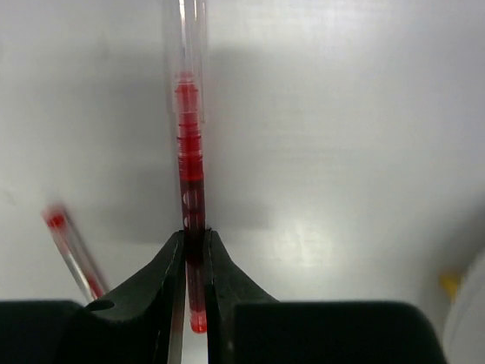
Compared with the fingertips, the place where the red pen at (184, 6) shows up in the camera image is higher.
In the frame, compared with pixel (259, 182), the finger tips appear lower.
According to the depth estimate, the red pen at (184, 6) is 4.7 in from the camera.
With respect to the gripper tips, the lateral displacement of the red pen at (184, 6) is 0.1 in to the left.
